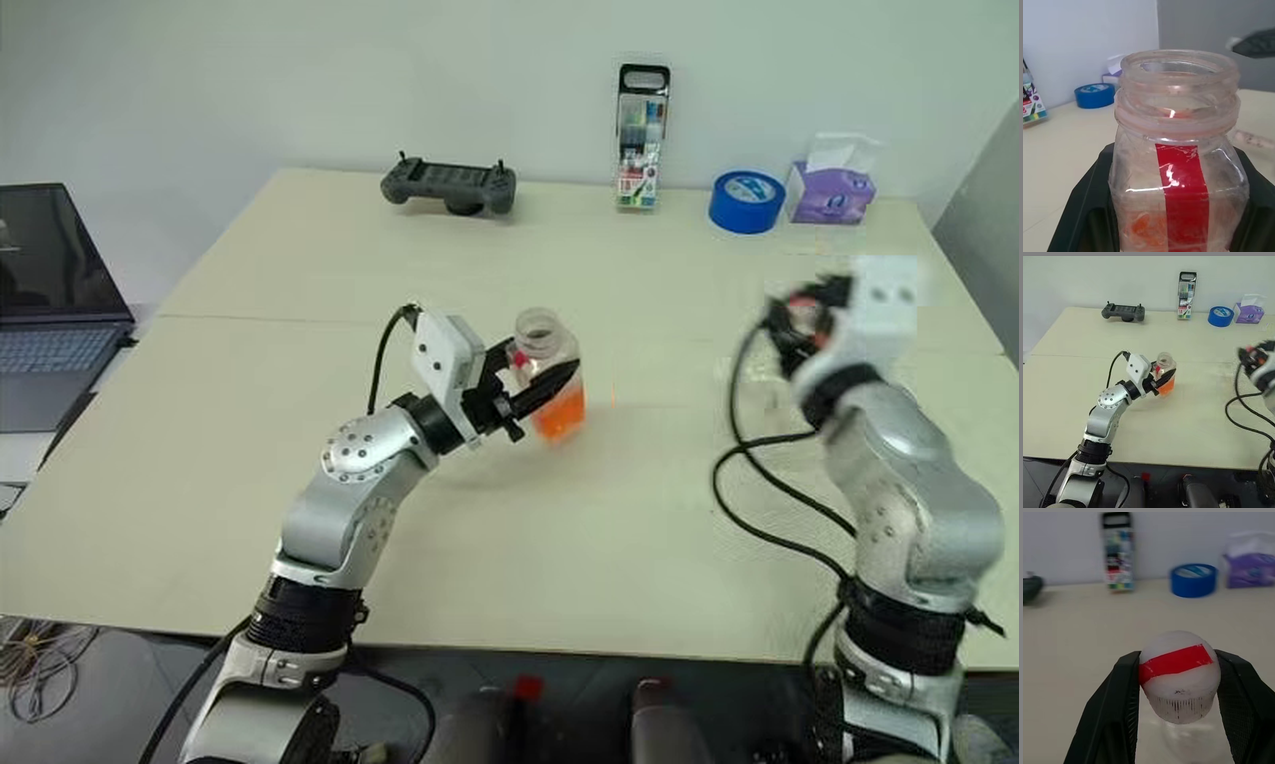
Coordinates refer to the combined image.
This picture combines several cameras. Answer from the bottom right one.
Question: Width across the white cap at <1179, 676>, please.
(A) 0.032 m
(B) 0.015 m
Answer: (A)

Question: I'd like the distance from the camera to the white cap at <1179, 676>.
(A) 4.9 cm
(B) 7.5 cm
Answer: (B)

